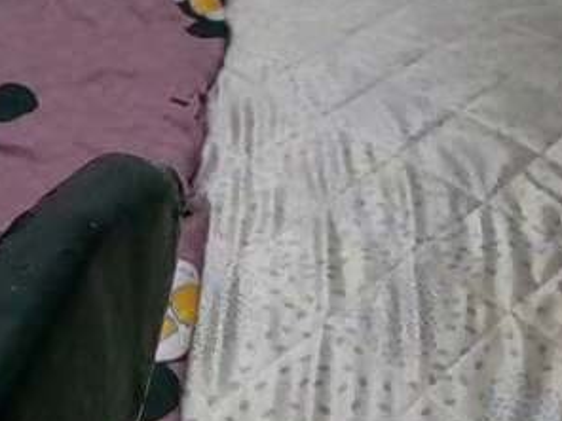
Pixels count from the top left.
Query: Please give distance of pixel <542, 319> from pixel <359, 268>. [centimeters] Digits only.
Result: 14.4
Query: Along the viewing direction, how far away is pixel <359, 268> (centimeters)? Digits only.
Result: 61.5
Query: What's the depth to pixel <456, 380> (centimeters)? Digits only.
Result: 53.5
Query: Please report the distance between the lens and pixel <224, 294>. [centimeters] Digits only.
Result: 60.5
Query: Does pixel <18, 274> fall at a range of less than 14 cm from the camera?
Result: Yes.
Query: Estimate how far pixel <10, 165> lies from pixel <456, 380> in the physical scene. [centimeters] Digits only.
Result: 41.9
